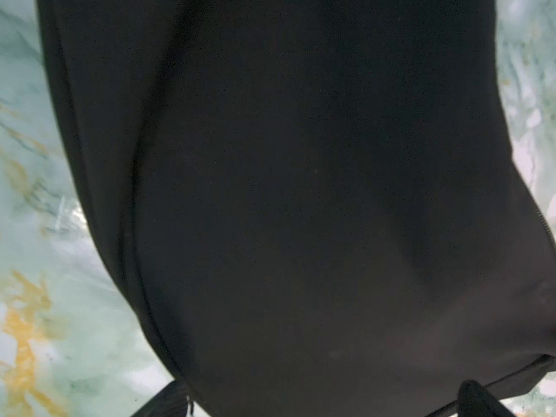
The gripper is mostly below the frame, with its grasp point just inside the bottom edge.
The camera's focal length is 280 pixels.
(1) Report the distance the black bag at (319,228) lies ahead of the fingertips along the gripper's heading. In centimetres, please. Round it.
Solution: Approximately 4 cm.
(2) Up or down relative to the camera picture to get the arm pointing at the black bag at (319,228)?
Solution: Up, toward the black bag at (319,228).
